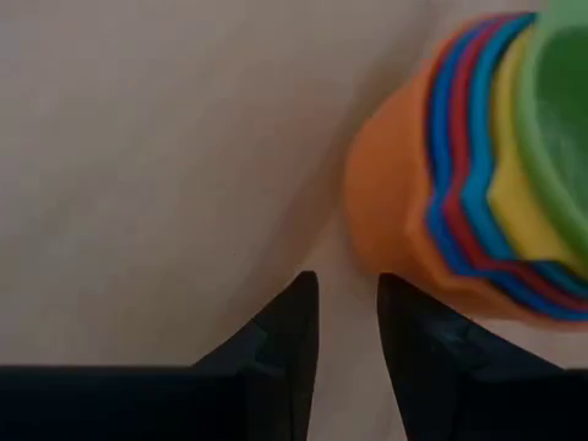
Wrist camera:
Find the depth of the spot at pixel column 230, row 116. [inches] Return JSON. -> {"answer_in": 5.1}
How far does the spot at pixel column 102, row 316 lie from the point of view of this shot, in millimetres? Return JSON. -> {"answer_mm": 107}
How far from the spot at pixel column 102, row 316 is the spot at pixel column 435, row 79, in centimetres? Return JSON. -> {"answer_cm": 10.5}
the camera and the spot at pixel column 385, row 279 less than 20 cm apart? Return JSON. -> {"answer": true}
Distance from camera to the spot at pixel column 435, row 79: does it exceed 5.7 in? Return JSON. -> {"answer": false}
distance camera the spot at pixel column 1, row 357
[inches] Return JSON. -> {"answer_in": 3.9}
